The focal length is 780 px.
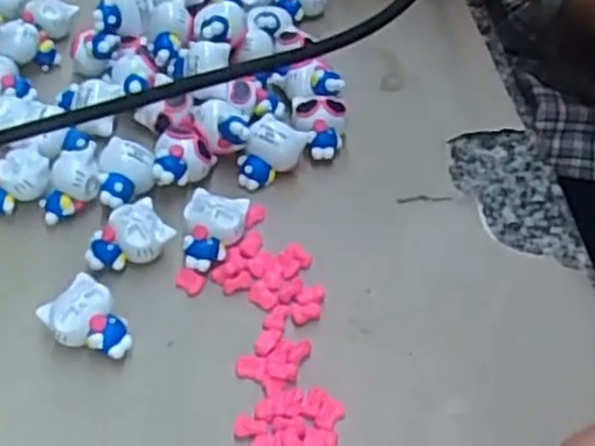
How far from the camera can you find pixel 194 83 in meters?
0.280

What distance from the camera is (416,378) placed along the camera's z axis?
0.295 m

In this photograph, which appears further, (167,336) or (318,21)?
(318,21)

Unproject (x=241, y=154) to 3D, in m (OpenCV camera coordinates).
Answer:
(-0.026, -0.031, 0.355)

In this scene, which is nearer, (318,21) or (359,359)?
(359,359)

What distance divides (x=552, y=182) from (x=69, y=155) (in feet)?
0.715

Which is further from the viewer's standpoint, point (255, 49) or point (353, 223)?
point (255, 49)

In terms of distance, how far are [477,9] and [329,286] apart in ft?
0.716

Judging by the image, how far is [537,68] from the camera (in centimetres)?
51.0

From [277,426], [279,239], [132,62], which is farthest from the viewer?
[132,62]

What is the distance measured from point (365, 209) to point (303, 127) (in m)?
0.049

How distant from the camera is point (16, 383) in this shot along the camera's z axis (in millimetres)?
291

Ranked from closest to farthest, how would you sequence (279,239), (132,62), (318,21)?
(279,239), (132,62), (318,21)

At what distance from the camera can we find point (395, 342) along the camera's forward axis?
1.001 ft

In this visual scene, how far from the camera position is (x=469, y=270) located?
32.5cm

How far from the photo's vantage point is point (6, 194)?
330 mm

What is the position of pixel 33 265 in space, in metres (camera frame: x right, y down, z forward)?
(-0.112, 0.018, 0.328)

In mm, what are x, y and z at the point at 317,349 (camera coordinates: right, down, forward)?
(8, 49, 301)

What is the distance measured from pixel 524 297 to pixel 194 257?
13.5 cm

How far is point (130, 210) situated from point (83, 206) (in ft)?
0.101

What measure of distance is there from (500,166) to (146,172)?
0.165m

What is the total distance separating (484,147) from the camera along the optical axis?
0.376m

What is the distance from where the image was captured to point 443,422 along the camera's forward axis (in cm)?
28.4
